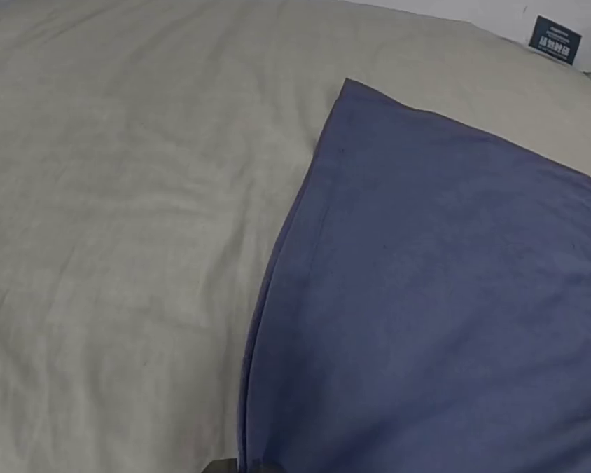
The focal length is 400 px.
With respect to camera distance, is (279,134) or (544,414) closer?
(544,414)

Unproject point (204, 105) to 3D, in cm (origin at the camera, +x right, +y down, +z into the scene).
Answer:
(-8.9, -13.5, 38.5)

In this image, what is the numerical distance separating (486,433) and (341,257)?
5.54 inches

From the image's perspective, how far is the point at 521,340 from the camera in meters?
0.234

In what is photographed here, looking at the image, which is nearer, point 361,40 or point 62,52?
point 62,52

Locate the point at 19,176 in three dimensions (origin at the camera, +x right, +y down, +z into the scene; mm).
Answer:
(-233, -59, 284)

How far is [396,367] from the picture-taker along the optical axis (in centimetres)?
20.9

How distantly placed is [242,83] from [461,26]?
0.809 meters

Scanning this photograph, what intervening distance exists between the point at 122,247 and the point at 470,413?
0.780ft

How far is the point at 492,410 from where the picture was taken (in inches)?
7.76

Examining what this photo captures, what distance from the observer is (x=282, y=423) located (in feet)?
0.583

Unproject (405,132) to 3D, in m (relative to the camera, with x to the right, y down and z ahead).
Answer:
(0.110, -0.104, 0.382)

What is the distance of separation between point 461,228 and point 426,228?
0.032m

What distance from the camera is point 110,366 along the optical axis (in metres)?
0.188

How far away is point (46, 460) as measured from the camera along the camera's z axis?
0.476 ft

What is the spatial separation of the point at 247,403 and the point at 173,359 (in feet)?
0.154

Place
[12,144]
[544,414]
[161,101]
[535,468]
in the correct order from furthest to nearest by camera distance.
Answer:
[161,101] → [12,144] → [544,414] → [535,468]

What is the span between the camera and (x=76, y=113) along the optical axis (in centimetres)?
35.7

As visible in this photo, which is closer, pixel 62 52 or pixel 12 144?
pixel 12 144

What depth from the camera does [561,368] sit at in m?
0.222

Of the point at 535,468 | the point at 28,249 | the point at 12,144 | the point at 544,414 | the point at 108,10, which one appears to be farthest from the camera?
the point at 108,10

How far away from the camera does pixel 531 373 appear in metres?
0.217

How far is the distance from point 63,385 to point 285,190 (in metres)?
0.208
